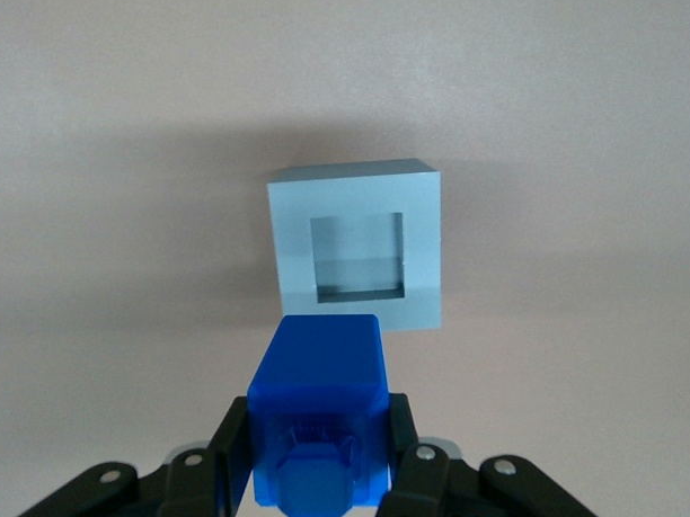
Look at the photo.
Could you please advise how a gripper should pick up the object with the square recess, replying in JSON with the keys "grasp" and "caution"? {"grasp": "Close the fingers on two opposite outer sides and lift it straight up", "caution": "Move any object held nearby out of the way first and use a gentle, even grip"}
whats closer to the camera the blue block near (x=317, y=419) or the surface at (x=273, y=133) the blue block near (x=317, y=419)
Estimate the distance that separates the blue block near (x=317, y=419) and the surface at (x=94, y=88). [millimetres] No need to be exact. 273 mm
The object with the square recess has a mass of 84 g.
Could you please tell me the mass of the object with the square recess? Its mass is 84 g.
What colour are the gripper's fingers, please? Black
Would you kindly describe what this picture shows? A gripper with dark fingers holds a bright blue block in front of a pale blue block with a square recess, on a plain light surface.
